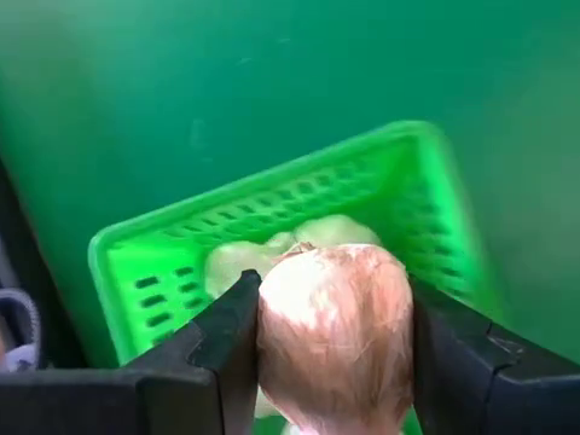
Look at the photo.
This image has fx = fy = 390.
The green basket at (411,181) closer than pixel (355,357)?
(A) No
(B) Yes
A

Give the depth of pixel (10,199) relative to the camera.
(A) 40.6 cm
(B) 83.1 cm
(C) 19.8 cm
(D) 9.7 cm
C

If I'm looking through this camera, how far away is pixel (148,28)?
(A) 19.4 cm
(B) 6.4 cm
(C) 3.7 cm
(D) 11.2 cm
A

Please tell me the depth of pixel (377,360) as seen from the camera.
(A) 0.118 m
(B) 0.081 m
B

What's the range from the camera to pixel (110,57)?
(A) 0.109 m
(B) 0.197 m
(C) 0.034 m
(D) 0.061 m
B

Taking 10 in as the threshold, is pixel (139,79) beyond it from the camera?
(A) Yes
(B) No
B

